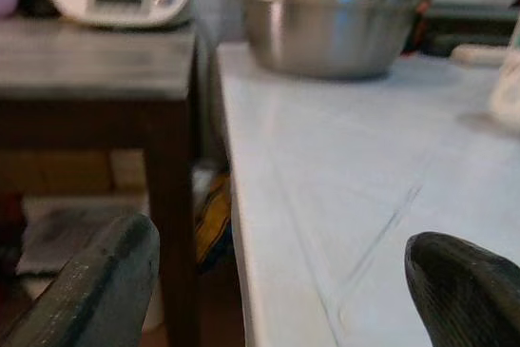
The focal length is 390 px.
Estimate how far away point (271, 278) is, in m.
0.174
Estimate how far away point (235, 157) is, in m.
0.284
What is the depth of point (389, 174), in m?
0.270
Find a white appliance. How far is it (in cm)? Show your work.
Position in the image: (129, 8)
Edges: (57, 8), (189, 8)
Apparent size = 189 - 57 = 132 px
Real size ~ 25.3 cm
Depth = focal length * real size / apparent size = 390 * 25.3 / 132 = 74.8 cm
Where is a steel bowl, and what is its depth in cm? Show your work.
Position in the image: (297, 40)
Edges: (246, 33), (408, 33)
Apparent size = 408 - 246 = 162 px
Real size ~ 21.3 cm
Depth = focal length * real size / apparent size = 390 * 21.3 / 162 = 51.3 cm
